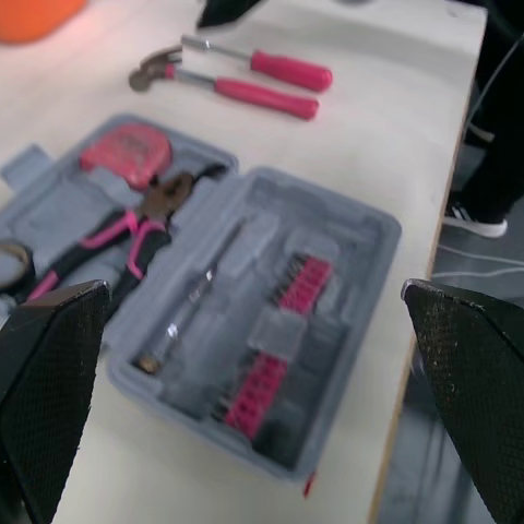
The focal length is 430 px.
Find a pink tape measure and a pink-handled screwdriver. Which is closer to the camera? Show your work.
Pink tape measure: at (133, 152), depth ≈ 33.8 cm
Pink-handled screwdriver: at (302, 108), depth ≈ 41.1 cm
Comparison: 33.8 < 41.1
Closer to the camera: pink tape measure
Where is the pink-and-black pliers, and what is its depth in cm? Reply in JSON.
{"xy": [145, 223], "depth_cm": 29.8}
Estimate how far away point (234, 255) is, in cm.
29.0
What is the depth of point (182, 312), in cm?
26.7
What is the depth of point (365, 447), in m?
0.240
